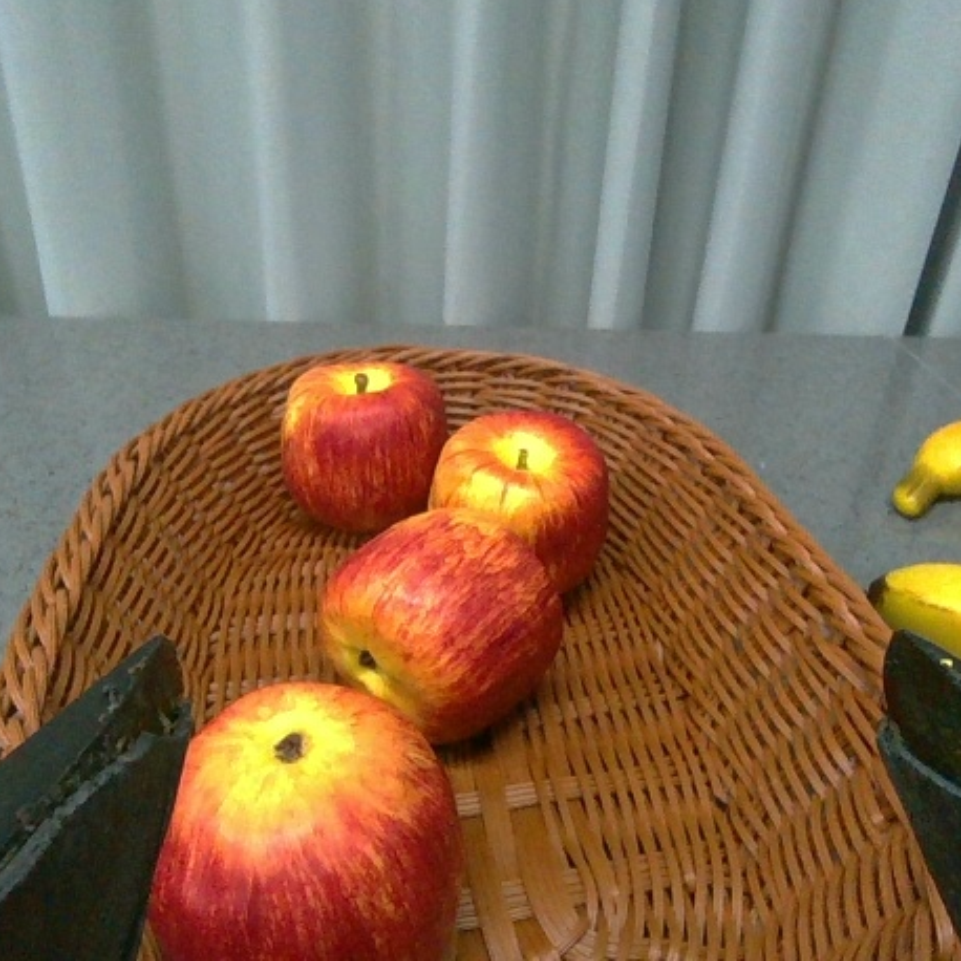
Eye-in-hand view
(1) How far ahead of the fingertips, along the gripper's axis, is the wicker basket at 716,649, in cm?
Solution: 13
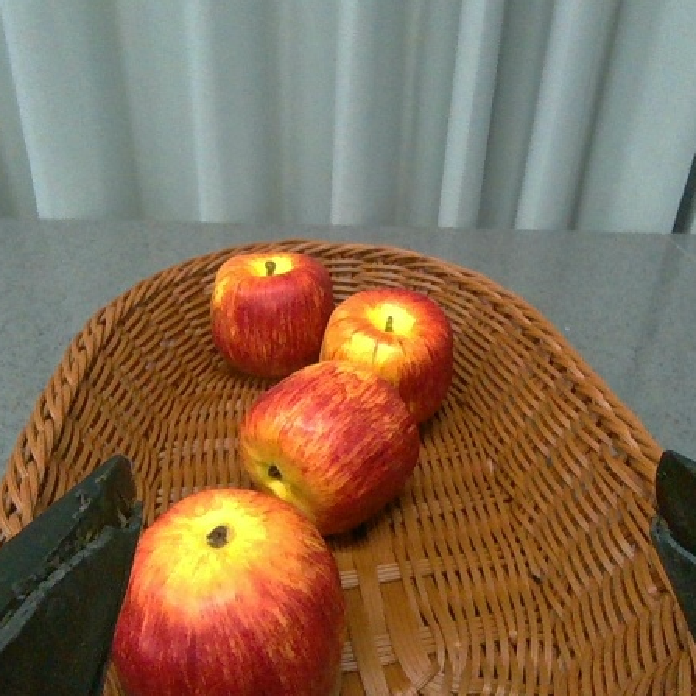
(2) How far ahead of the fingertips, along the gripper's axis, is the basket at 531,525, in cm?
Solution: 11
